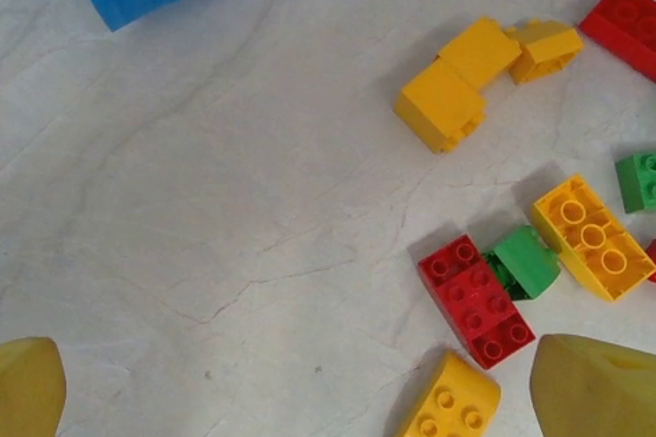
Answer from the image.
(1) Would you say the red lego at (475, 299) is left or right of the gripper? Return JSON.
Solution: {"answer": "right"}
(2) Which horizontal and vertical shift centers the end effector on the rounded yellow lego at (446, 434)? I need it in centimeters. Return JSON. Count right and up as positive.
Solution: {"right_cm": 7.6, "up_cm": -16.6}
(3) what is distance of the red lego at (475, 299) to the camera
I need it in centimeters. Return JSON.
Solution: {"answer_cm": 28.5}
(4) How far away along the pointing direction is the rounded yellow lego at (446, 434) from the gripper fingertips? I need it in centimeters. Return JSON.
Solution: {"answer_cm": 11.2}
